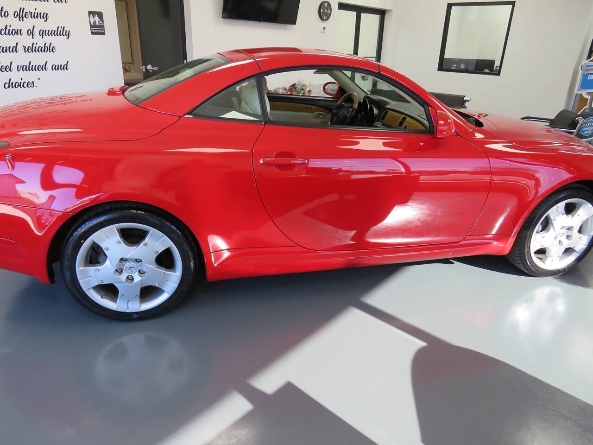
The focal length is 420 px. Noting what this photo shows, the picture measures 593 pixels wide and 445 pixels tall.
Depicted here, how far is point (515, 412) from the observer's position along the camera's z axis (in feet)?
5.62

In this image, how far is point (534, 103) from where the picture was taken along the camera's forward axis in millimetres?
7344

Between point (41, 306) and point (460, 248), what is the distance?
233 cm

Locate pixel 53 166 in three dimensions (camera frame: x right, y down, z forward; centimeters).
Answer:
(-101, -23, 174)

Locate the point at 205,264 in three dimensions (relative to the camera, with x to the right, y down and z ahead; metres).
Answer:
(-0.45, 0.21, 2.08)

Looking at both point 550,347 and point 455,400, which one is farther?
point 550,347

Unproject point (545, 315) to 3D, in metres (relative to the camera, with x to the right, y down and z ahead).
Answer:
(1.39, 0.52, 2.34)

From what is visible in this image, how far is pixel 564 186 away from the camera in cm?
247

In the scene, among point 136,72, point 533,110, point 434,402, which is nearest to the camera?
point 434,402

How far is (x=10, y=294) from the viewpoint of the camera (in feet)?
7.45

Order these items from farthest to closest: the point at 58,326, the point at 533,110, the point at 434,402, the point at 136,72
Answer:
1. the point at 136,72
2. the point at 533,110
3. the point at 58,326
4. the point at 434,402

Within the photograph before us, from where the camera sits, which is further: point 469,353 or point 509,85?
point 509,85

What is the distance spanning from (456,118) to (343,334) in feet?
4.34

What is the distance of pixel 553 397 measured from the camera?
5.89ft

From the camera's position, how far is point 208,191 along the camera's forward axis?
191 cm

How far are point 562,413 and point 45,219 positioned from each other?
7.57ft

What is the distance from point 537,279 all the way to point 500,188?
80 cm

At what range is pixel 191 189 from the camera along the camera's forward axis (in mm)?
1880

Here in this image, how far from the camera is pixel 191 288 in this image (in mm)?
2244

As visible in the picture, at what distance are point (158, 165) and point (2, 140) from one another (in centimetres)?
67

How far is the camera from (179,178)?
185 centimetres

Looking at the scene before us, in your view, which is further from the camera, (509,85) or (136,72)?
(136,72)

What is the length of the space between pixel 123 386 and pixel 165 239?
646mm
